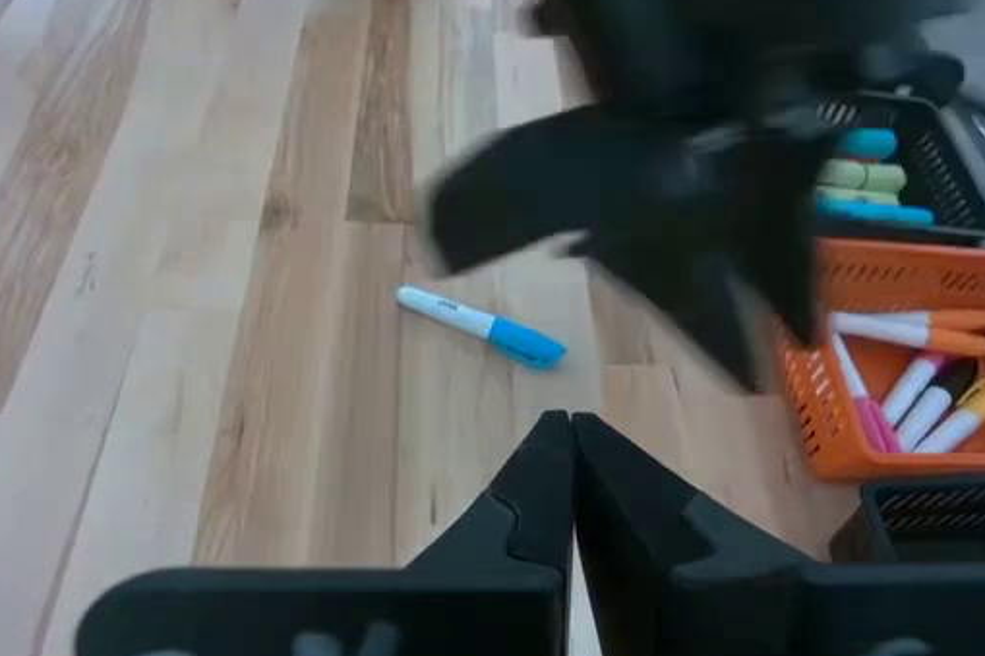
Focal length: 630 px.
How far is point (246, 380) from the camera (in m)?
0.28
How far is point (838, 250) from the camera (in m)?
0.30
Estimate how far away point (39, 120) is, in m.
0.34
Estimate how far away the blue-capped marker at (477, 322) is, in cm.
31.1
